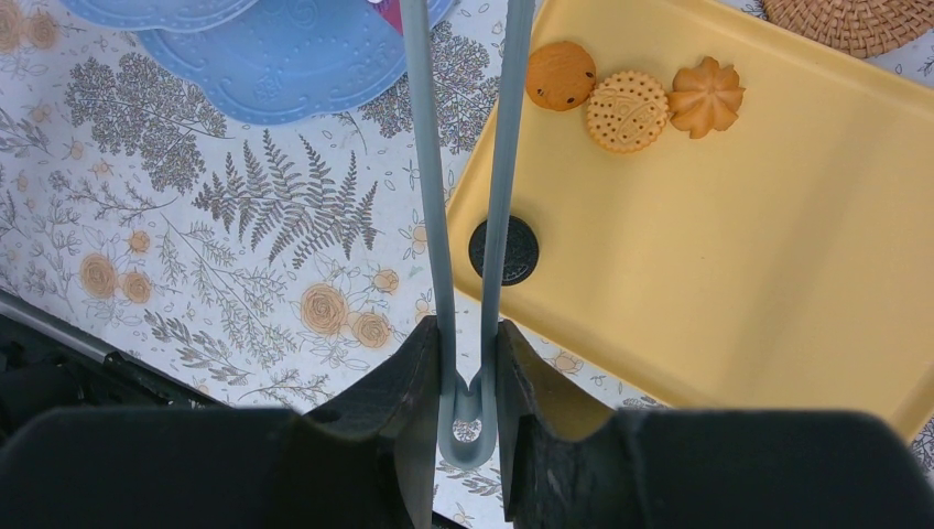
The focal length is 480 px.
Query: If the orange pastry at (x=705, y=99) slid straight toward the gripper, which way would it move across this image, left or right?
Result: left
Query: If someone wants the gripper to touch the orange pastry, which way, right or left, should they move it in the camera's view?
Result: right
Query: Which half of the photo, left or right, would you crop off to keep the part of the woven coaster at (x=864, y=28)?
Result: left
